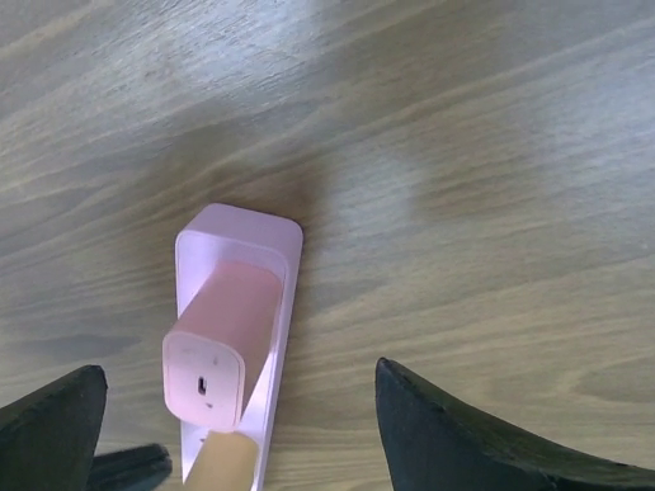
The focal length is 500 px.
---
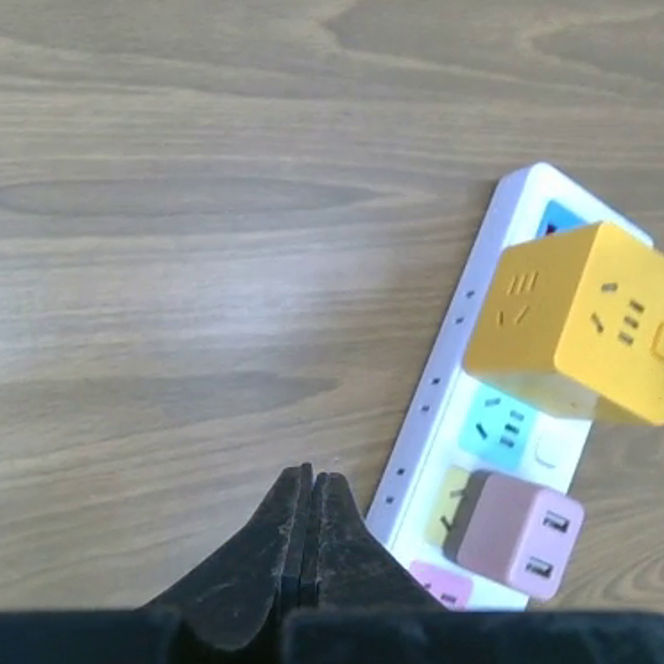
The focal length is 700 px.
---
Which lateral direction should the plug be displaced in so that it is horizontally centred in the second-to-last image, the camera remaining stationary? right
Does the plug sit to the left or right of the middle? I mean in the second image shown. right
